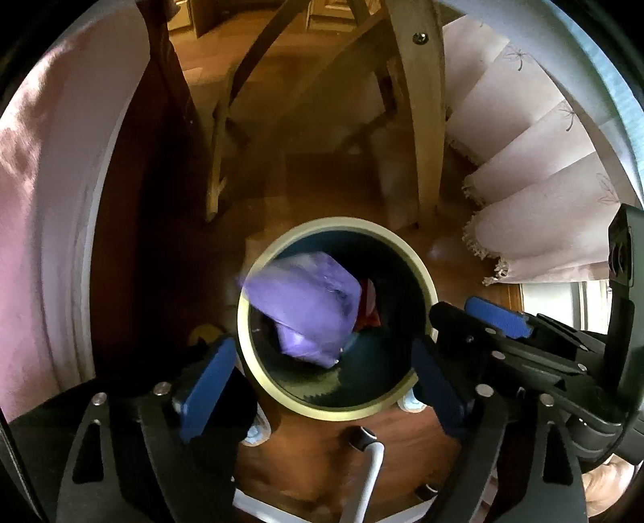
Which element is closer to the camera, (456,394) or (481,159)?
(456,394)

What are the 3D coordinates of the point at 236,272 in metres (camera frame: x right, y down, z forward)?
(-0.178, 0.003, 0.504)

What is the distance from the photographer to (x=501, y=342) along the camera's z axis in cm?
9.3

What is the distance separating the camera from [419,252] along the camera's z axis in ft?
1.875

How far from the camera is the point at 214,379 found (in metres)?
0.088

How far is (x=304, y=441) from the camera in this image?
461 mm

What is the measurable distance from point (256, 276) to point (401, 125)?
0.674 meters

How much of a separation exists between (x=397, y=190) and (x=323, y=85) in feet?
1.409

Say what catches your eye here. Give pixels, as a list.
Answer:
- pink fringed cloth [539, 209]
- purple packet [306, 310]

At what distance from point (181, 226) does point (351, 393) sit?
19.23 inches

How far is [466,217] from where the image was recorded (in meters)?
0.604

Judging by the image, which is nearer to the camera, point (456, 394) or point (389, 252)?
point (456, 394)

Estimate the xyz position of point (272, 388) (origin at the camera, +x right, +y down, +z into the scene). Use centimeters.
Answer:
(-5.3, 12.5, 24.4)

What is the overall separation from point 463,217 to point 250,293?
2.012ft

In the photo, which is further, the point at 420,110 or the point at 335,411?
the point at 335,411

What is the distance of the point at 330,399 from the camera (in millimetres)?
298

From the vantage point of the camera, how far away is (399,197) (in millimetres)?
593

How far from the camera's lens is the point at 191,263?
19.28 inches
